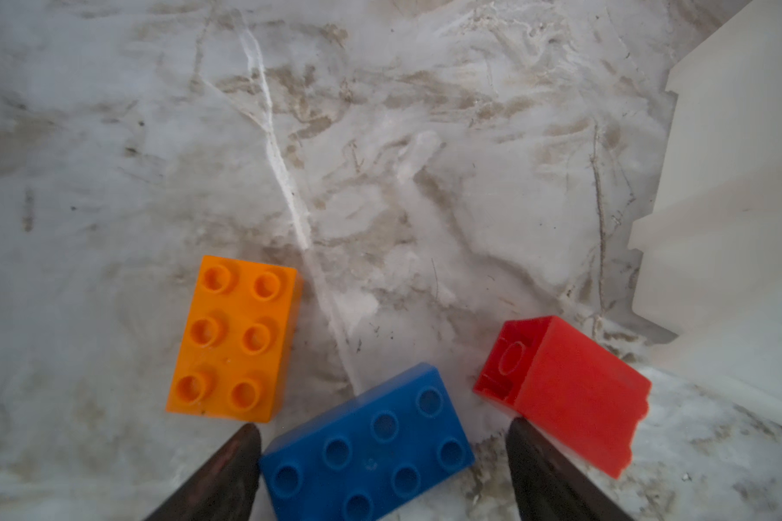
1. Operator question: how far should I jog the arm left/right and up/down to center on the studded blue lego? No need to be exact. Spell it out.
three millimetres to the left, then three millimetres down
